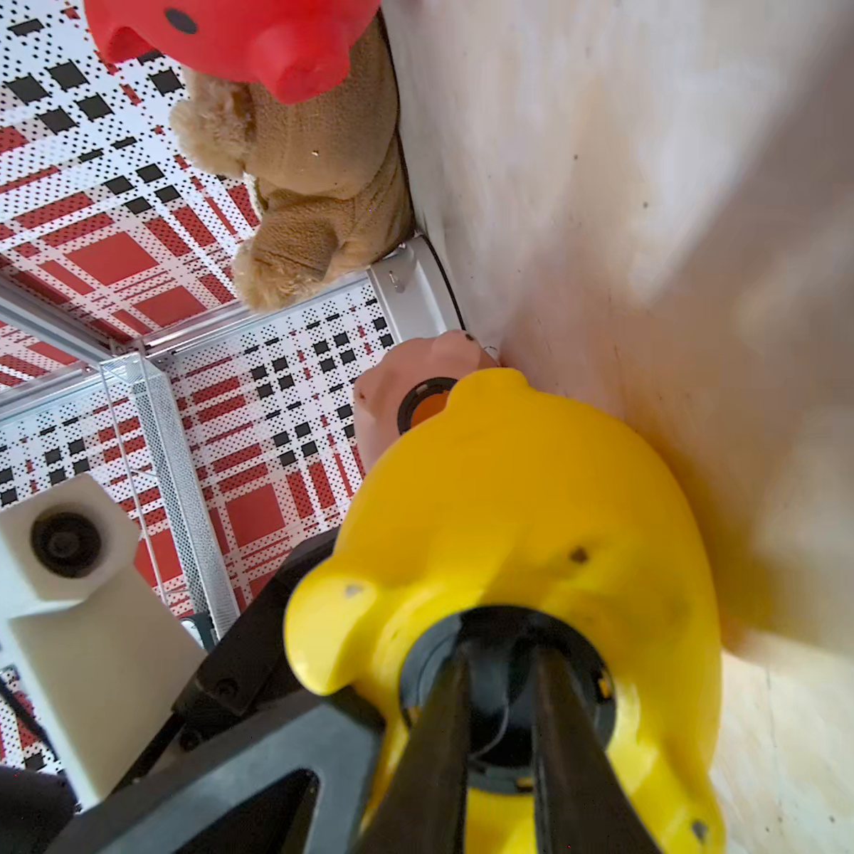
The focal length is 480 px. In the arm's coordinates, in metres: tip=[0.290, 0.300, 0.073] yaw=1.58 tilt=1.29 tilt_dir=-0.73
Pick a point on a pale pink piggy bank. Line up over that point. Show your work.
Pale pink piggy bank: at (403, 389)
Spot straight below the gripper: (535, 673)
Gap right in the picture: about -0.126 m
Gap up in the picture: about -0.139 m (measured parallel to the ground, though from here the point appears above the landing spot)
Picture right, in the arm's axes = (cos(yaw), sin(yaw)) = (cos(1.58), sin(1.58)) = (-0.009, 1.000)
Picture up, in the arm's axes = (-sin(yaw), cos(yaw)) = (-1.000, -0.009)
Move = gap right * picture right + gap up * picture up = -0.126 * (-0.009, 1.000) + (-0.139) * (-1.000, -0.009) = (0.140, -0.125) m
New position = tip + move = (0.290, 0.300) + (0.140, -0.125) = (0.430, 0.175) m
Distance to move = sqrt(0.140^2 + (-0.125)^2) = 0.188 m
Lined up before the move (within 0.02 m)? 0.188 >= 0.02, so no
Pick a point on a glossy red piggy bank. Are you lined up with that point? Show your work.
Glossy red piggy bank: at (275, 43)
Spot straight below the gripper: (535, 673)
Gap right in the picture: about -0.178 m
Gap up in the picture: about 0.003 m
Picture right, in the arm's axes = (cos(yaw), sin(yaw)) = (cos(1.58), sin(1.58)) = (-0.009, 1.000)
Picture up, in the arm's axes = (-sin(yaw), cos(yaw)) = (-1.000, -0.009)
Move = gap right * picture right + gap up * picture up = -0.178 * (-0.009, 1.000) + 0.003 * (-1.000, -0.009) = (-0.001, -0.178) m
New position = tip + move = (0.290, 0.300) + (-0.001, -0.178) = (0.289, 0.122) m
Distance to move = sqrt((-0.001)^2 + (-0.178)^2) = 0.178 m
Lined up (within 0.02 m)? 0.178 >= 0.02, so no
